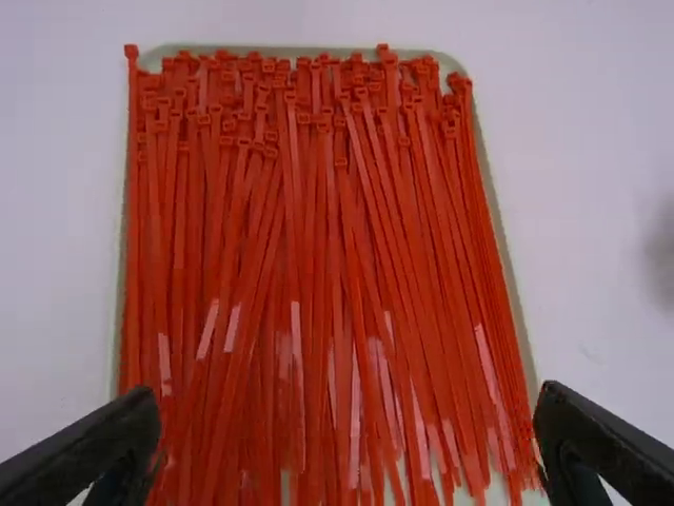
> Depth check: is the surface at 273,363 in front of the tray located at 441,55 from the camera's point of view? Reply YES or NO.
YES
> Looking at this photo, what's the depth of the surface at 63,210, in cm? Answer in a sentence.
The estimated depth of the surface at 63,210 from the camera is 26.7 centimetres.
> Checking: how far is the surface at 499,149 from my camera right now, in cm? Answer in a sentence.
In camera coordinates, the surface at 499,149 has a depth of 33.4 centimetres.
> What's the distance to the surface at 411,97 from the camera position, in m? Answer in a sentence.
The distance from the camera to the surface at 411,97 is 0.320 metres.
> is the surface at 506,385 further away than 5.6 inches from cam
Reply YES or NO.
YES
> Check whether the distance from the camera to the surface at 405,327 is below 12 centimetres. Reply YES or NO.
NO
